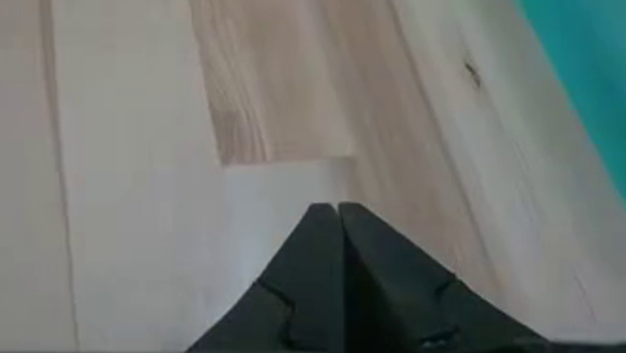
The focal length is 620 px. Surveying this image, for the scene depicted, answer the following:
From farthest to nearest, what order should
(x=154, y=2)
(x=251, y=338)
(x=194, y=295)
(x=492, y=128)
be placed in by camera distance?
(x=492, y=128) → (x=154, y=2) → (x=194, y=295) → (x=251, y=338)

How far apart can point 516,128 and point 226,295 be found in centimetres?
12.4

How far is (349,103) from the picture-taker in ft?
0.672

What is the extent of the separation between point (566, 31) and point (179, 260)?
0.174m

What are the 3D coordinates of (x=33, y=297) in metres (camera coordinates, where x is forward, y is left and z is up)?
(0.148, 0.068, -0.029)

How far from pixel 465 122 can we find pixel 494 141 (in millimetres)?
12

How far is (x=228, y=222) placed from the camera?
17.3cm

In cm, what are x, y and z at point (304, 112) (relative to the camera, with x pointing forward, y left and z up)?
(19.7, 0.3, 2.1)

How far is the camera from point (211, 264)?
16.7 cm

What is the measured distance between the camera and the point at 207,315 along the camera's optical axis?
161 mm

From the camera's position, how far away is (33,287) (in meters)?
0.148

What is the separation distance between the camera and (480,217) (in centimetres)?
20.4

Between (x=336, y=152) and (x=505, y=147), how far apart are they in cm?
6.5

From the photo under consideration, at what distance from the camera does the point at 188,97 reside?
18.5 cm

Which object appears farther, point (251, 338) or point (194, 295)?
point (194, 295)

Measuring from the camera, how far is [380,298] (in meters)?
0.075

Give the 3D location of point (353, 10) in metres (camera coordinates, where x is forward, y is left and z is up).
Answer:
(0.224, -0.015, 0.061)

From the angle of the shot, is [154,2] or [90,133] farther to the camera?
[154,2]

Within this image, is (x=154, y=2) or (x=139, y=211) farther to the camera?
(x=154, y=2)

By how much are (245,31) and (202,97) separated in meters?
0.032

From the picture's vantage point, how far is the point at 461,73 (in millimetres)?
229

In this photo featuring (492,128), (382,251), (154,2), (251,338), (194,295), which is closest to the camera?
(251,338)

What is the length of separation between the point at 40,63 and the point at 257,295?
0.132 meters
